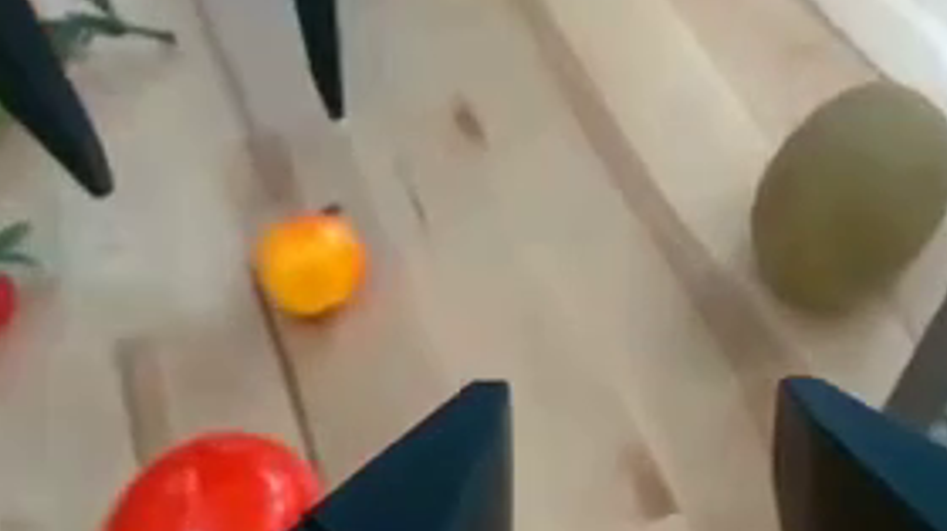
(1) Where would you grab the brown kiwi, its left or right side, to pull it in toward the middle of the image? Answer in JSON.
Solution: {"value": "left"}
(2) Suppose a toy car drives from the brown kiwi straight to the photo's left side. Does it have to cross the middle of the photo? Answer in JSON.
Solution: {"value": "yes"}
